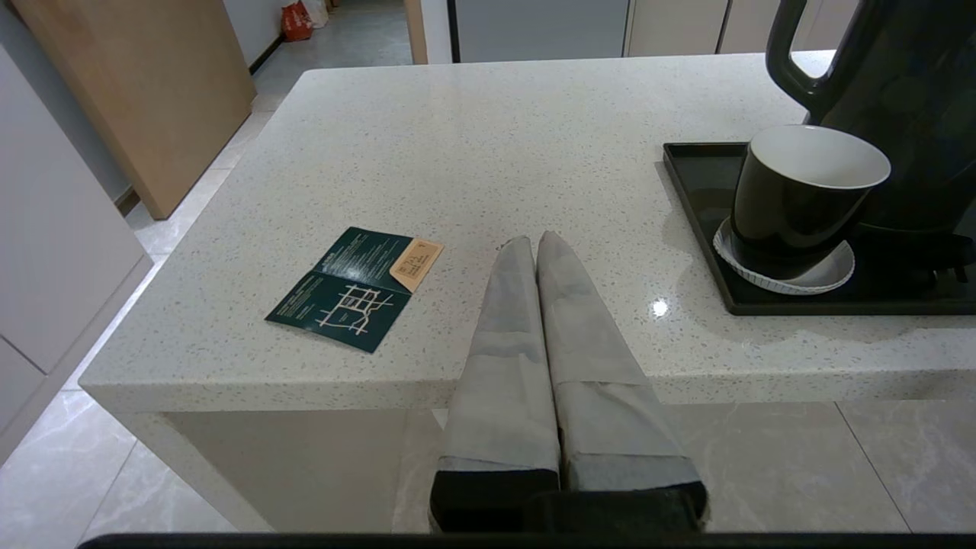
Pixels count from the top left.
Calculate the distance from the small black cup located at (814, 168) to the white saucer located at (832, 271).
Looks like 8.6 cm.

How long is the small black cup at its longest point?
11.9 cm.

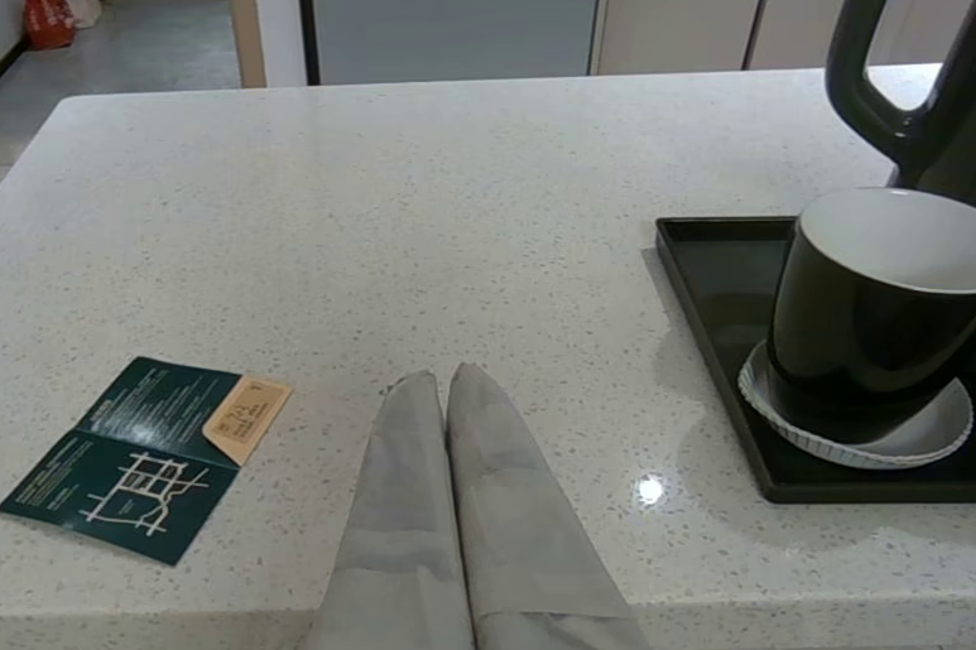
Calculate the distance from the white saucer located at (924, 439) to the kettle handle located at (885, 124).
Looks like 16.9 cm.

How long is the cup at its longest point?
12.0 cm.

